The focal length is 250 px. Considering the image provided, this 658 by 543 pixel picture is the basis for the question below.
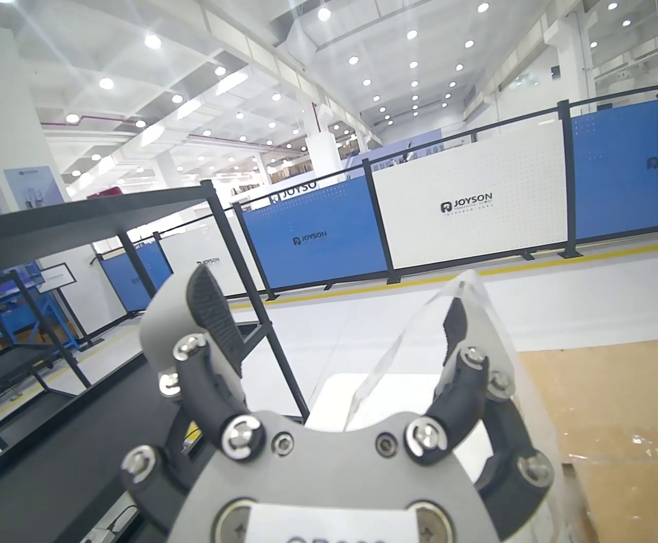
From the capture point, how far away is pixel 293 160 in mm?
4829

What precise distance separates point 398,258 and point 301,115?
3.809m

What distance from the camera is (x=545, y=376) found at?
0.203 meters

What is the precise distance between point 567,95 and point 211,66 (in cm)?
516.9

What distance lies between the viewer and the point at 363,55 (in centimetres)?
408.4

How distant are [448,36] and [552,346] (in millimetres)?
5217

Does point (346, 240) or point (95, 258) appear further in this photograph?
point (95, 258)

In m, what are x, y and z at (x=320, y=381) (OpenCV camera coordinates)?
(-0.082, 0.656, 1.464)

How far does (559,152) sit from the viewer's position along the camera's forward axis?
178.2 cm

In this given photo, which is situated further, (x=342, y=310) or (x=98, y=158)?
(x=98, y=158)

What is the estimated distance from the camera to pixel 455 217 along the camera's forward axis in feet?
7.093

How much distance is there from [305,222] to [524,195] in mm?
1952

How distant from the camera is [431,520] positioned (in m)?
0.047

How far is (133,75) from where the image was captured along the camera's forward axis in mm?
3158

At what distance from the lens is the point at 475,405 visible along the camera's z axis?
0.068m

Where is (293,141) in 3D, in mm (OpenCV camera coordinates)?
(-817, -2588, 4820)

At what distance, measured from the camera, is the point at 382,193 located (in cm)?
223.6

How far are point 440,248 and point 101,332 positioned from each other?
461.7 cm

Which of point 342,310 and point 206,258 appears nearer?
point 342,310

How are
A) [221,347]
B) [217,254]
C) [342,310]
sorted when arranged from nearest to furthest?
[221,347], [342,310], [217,254]

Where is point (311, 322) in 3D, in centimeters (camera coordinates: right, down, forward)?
(-20.0, 45.1, 221.1)

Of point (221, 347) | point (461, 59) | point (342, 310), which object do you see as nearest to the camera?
point (221, 347)

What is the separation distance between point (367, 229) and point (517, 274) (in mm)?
1315
